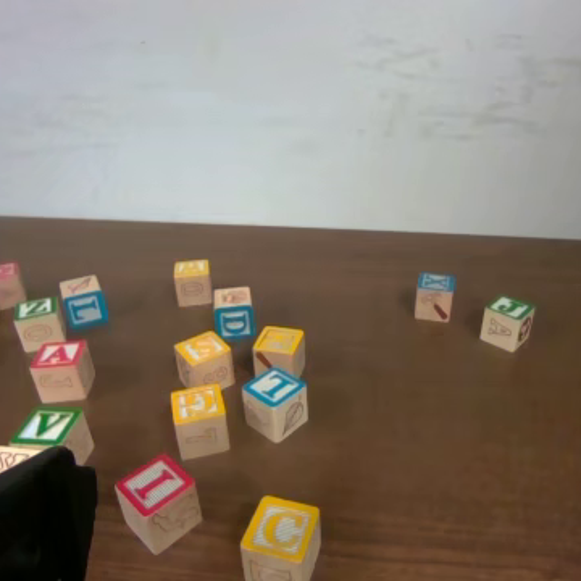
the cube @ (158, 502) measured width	4 cm
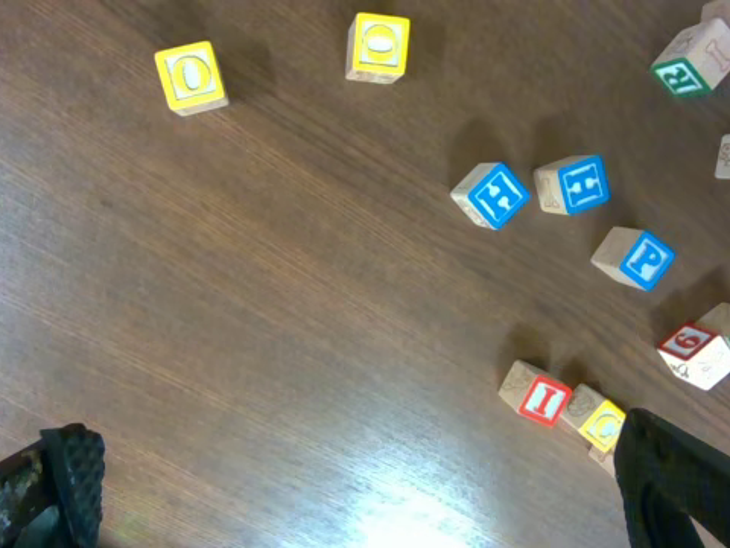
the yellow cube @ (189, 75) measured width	3 cm
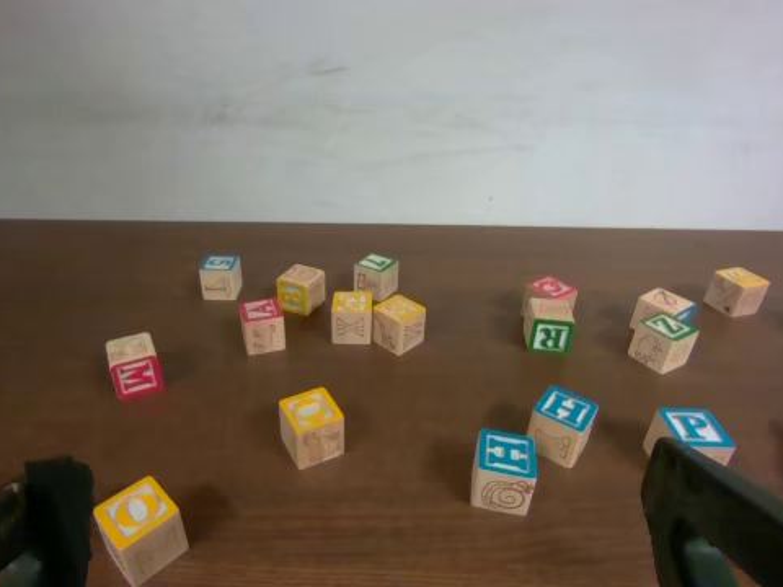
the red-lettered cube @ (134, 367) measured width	3 cm
